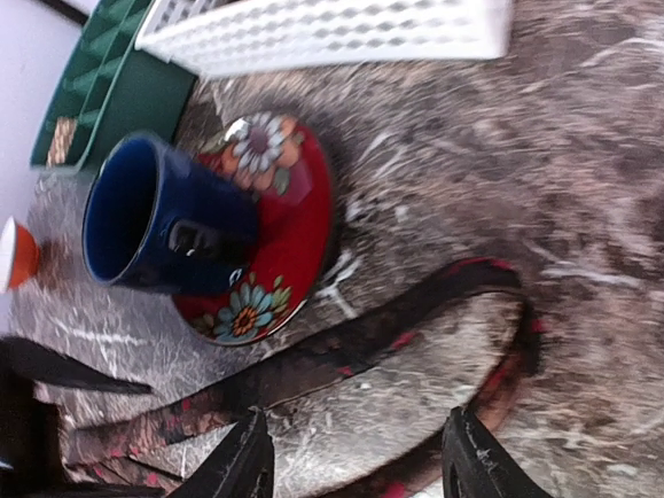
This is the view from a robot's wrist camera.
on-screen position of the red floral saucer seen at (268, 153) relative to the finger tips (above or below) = above
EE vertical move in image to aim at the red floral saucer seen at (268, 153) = up
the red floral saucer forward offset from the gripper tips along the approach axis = 0.196 m
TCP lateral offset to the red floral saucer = left 0.061 m
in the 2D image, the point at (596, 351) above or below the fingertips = above
